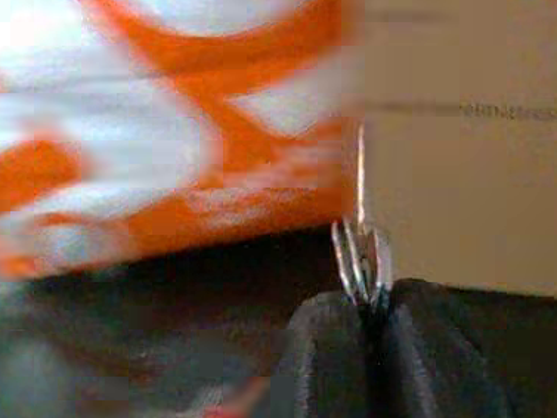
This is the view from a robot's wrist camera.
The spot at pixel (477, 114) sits 26 cm from the camera.
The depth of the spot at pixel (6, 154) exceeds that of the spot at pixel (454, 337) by 25 cm.
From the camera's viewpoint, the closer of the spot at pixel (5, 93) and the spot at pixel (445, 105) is the spot at pixel (445, 105).
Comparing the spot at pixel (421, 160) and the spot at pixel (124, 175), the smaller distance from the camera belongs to the spot at pixel (421, 160).
